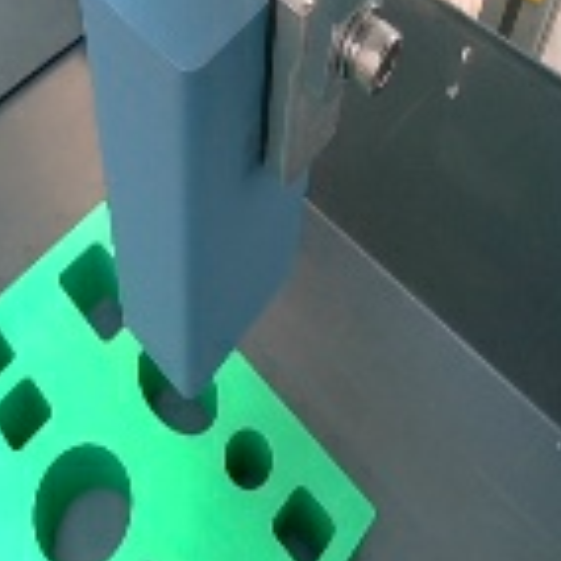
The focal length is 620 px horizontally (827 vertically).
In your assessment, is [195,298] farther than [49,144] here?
No

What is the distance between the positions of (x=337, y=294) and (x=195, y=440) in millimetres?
156

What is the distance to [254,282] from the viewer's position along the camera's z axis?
18.1 centimetres

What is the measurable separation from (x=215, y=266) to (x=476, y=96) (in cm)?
28.1

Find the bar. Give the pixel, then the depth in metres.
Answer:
[183,144], 0.114 metres

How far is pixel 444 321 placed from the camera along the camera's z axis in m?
0.460

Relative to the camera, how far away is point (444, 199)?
0.426 m

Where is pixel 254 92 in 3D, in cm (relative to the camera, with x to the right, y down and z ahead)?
(-0.5, -2.8, 12.2)

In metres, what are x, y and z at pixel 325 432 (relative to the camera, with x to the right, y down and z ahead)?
(0.028, 0.074, 0.415)

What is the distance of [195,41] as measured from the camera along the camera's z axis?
10.4 centimetres

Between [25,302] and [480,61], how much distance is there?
300 mm

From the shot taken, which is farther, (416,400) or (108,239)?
(416,400)

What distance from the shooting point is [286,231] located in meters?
0.179

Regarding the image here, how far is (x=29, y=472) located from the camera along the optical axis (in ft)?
1.087

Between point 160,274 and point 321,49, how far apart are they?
6.1 centimetres

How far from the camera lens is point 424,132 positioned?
416mm

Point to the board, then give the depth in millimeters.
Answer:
(242, 420), 358 millimeters

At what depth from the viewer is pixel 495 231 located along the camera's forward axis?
411 millimetres

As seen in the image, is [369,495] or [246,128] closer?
[246,128]
